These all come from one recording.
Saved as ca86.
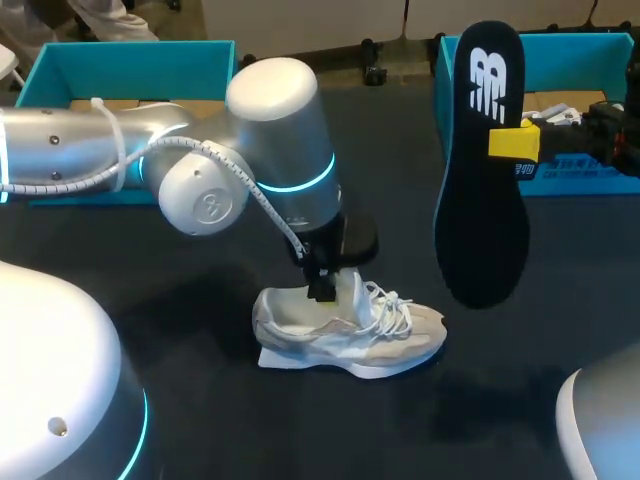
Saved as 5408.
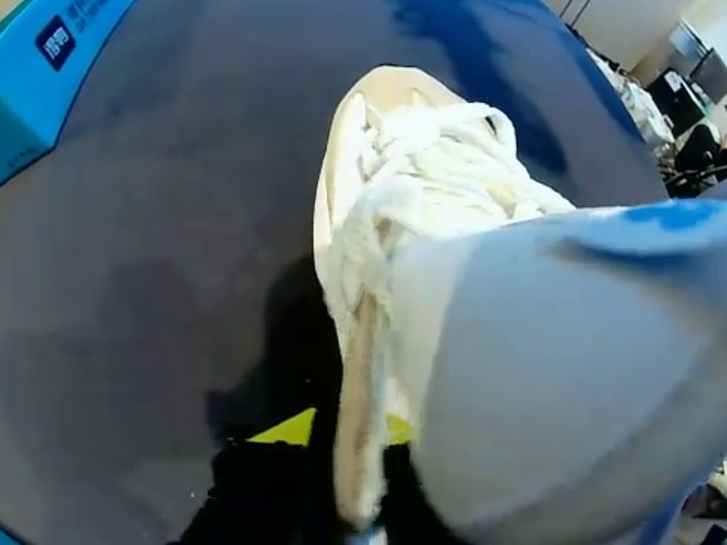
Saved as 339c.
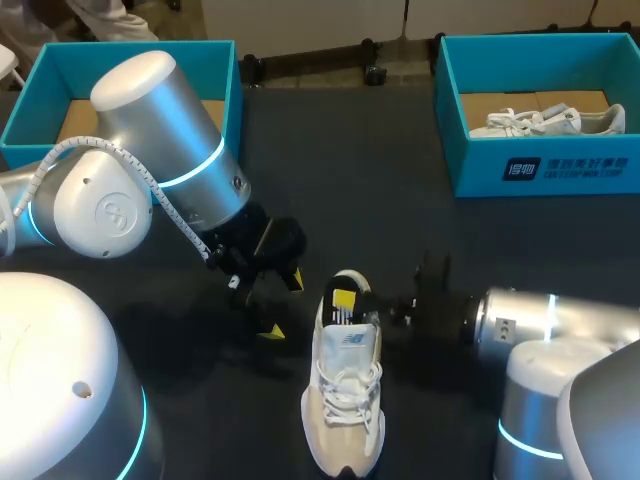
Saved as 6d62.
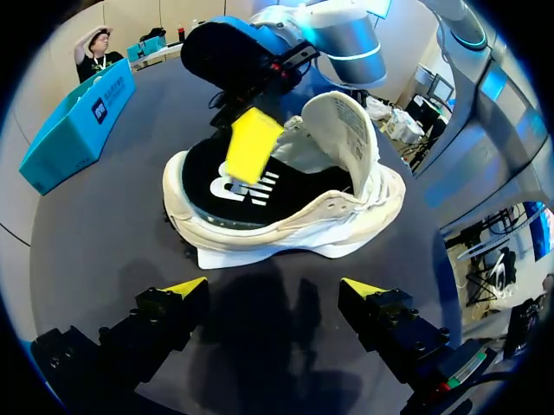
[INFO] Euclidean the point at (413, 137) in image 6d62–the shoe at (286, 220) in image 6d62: 226.4cm
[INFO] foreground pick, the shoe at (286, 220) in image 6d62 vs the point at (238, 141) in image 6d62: The point at (238, 141) in image 6d62
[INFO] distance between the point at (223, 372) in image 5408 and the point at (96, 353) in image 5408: 9.5cm
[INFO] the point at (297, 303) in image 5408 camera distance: 16.3cm
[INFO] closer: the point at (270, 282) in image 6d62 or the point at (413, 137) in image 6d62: The point at (270, 282) in image 6d62
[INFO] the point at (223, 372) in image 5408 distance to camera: 15.0cm
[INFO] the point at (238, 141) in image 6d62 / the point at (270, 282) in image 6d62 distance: 15.3cm
